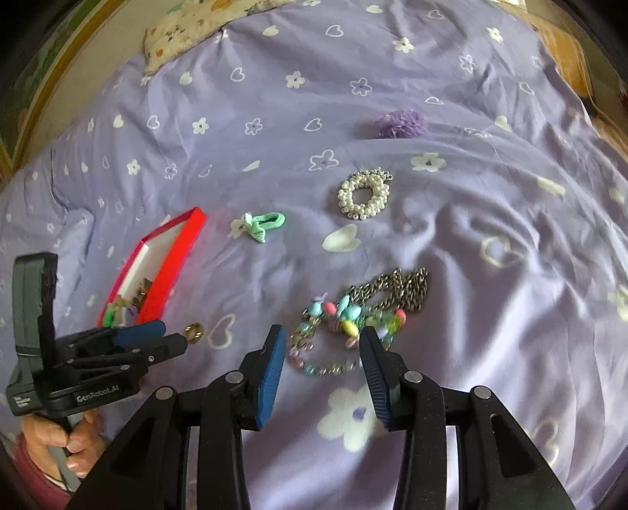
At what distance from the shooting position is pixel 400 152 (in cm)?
27.5

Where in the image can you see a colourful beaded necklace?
(345, 314)

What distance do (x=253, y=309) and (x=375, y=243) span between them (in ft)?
0.400

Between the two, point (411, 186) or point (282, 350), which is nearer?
point (282, 350)

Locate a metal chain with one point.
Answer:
[400, 286]

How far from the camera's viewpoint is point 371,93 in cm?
38.9

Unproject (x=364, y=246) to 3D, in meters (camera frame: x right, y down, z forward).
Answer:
(0.039, -0.019, 0.207)

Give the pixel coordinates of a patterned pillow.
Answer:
(188, 28)

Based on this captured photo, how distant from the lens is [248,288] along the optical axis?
0.227 m

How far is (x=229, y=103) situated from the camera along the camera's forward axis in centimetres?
43.9

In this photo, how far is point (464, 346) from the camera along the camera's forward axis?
111 millimetres

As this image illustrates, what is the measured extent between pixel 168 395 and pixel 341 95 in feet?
1.763

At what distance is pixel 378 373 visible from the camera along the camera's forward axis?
0.083 m

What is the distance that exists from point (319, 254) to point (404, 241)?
0.077 metres

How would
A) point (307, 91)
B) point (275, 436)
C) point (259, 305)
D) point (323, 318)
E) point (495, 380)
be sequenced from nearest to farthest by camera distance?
point (495, 380) < point (275, 436) < point (323, 318) < point (259, 305) < point (307, 91)

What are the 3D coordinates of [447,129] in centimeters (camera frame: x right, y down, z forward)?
(19.7, -21.4, 28.7)

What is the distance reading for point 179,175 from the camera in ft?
1.615

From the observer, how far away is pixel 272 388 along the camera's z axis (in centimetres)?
8.3

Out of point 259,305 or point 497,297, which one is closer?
point 497,297

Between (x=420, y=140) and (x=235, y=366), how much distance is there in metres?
0.347
